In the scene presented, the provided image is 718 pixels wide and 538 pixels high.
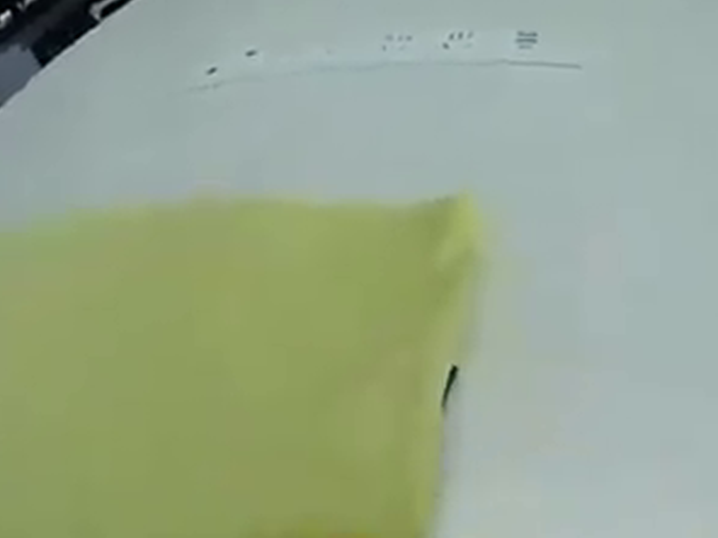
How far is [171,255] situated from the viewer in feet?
0.693

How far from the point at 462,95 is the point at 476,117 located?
0.078 feet

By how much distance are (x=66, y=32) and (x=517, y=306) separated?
2251 mm

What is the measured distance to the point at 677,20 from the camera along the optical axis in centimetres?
28.3

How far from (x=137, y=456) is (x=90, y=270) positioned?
111 mm

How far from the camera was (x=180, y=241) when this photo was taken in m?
0.217

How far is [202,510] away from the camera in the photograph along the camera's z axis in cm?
12.8

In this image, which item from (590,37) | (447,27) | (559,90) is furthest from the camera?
(447,27)

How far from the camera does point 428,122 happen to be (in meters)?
0.243

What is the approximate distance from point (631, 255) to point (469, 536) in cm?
11.0

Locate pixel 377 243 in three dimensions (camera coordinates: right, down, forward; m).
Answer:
(0.006, -0.009, 0.182)

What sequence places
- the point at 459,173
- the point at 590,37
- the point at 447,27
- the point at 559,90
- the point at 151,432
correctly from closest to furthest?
1. the point at 151,432
2. the point at 459,173
3. the point at 559,90
4. the point at 590,37
5. the point at 447,27

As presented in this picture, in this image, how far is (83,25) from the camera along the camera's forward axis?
176.6 centimetres

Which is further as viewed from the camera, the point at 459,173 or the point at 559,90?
the point at 559,90

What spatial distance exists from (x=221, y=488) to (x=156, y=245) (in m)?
0.125

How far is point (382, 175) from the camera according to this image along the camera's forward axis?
222 millimetres

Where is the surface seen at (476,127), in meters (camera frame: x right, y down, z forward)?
(0.054, -0.068, 0.231)

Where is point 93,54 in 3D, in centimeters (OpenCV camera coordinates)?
(-35.7, -29.1, 57.5)

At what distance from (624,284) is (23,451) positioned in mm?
233

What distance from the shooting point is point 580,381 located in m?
0.136

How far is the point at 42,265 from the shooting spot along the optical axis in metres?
0.244

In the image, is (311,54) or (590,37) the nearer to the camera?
(590,37)

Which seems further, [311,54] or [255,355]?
[311,54]
